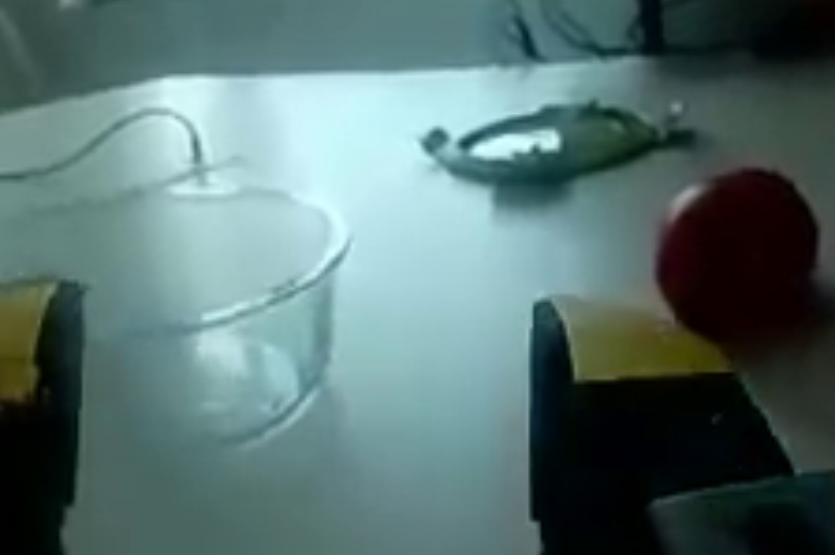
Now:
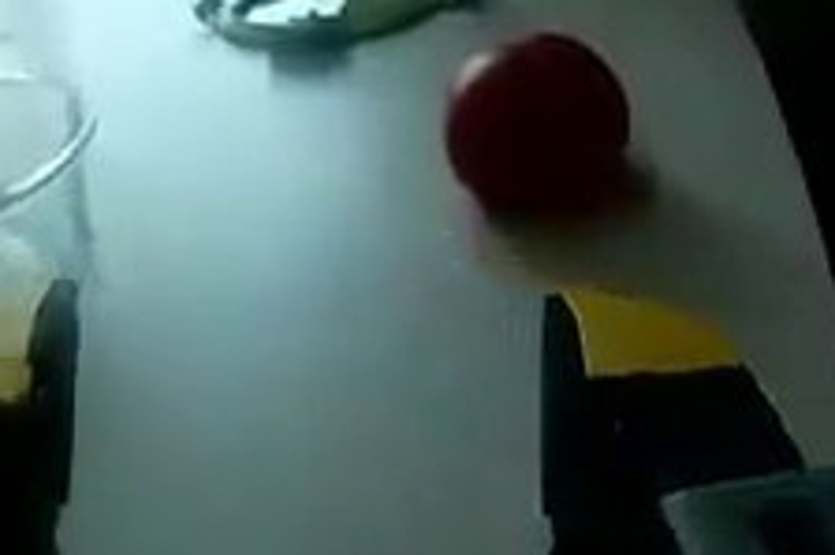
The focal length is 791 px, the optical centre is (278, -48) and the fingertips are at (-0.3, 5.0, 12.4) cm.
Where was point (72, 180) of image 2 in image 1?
[319, 296]
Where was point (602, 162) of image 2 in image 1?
[792, 286]
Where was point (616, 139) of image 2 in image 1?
[806, 264]
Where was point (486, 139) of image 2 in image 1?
[688, 266]
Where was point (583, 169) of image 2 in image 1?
[775, 294]
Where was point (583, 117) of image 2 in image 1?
[777, 244]
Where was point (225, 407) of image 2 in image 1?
[402, 498]
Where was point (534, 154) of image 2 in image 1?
[730, 279]
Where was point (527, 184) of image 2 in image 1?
[722, 307]
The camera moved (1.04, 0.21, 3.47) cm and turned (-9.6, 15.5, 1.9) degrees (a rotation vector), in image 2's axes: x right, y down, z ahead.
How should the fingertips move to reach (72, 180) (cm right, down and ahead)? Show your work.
Same point in image 1: (319, 296)
Lens distortion: too large to triangulate
Depth by eye ~ 34.7 cm
Right of the camera ~ -9.6 cm
Down from the camera ~ 10.6 cm
Offset = (right, down, depth) - fingertips = (-9.6, 10.6, 34.7) - (-0.3, 5.0, 12.4) = (-9.3, 5.6, 22.3) cm
Is that point where the fingertips would close? no
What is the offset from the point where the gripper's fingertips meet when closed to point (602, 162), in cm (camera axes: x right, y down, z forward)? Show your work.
Same point in image 1: (792, 286)
Lens distortion: too large to triangulate
Depth by eye ~ 25.1 cm
Right of the camera ~ 11.2 cm
Down from the camera ~ 7.3 cm
Offset = (right, down, depth) - fingertips = (11.2, 7.3, 25.1) - (-0.3, 5.0, 12.4) = (11.5, 2.3, 12.7) cm
Is that point where the fingertips would close? no
